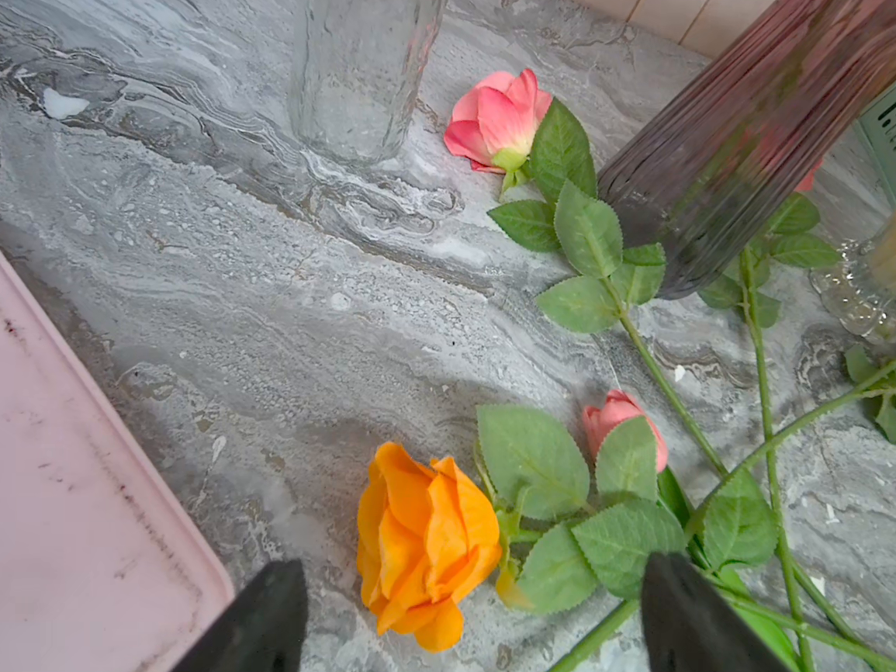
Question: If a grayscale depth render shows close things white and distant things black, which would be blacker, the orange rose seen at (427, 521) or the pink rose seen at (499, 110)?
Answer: the pink rose

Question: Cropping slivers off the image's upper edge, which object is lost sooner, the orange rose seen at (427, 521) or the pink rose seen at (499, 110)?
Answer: the pink rose

